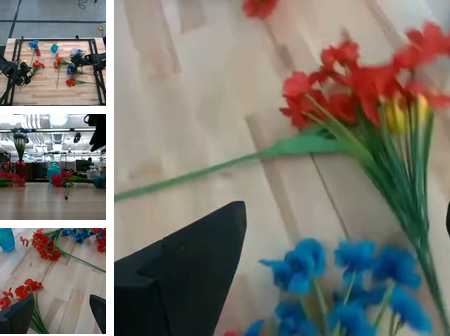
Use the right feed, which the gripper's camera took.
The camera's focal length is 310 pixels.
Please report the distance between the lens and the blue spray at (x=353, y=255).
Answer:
Approximately 21.7 cm.
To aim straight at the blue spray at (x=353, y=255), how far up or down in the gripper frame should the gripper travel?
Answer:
8.0 cm down in the wrist view.
